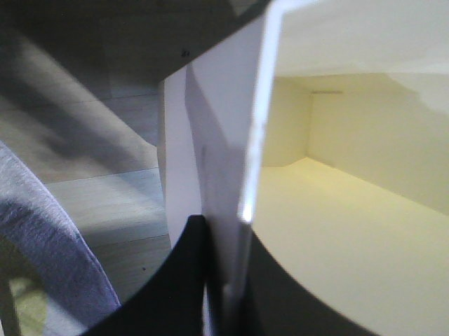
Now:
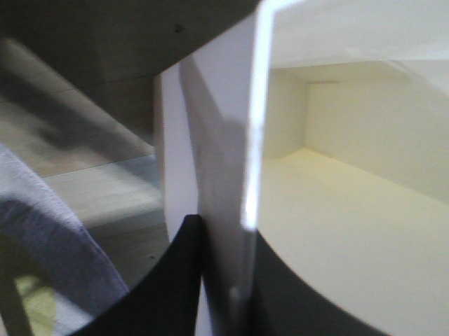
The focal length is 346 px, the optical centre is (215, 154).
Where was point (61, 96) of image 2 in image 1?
[70, 107]
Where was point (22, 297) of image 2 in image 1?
[14, 298]
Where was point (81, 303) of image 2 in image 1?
[71, 309]
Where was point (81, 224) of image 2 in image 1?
[77, 231]
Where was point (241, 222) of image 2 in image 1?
moved
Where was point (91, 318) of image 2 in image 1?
[79, 323]
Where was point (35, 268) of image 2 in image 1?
[29, 271]
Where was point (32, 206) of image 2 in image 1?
[32, 211]
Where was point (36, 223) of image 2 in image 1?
[35, 227]
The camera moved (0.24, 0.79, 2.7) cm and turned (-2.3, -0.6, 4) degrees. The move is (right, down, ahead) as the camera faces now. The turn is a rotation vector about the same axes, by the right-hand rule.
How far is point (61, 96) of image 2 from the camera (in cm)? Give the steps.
Match in image 1: (70, 107)
Lens distortion: small
Without the rotation = (70, 107) rotated by (2.3, 0.6, -4) degrees = (70, 103)
Parallax in x = 70 − 61 = 9 px, too small to triangulate
Depth ≈ 54.3 cm
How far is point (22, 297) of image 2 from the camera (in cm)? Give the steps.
Match in image 1: (14, 298)
Lens distortion: small
Without the rotation = (14, 298) rotated by (2.3, 0.6, -4) degrees = (32, 294)
Parallax in x = 32 − 22 = 10 px
Pixels from centre = 32 − 215 = -183 px
Depth = (focal length × move right − pixels from centre × move ahead) ÷ parallax = (346 × 0.24 − (-183) × 2.7) ÷ 10 = (83.04 − (-494.1)) ÷ 10 = 577.14 ÷ 10 = 57.7 cm
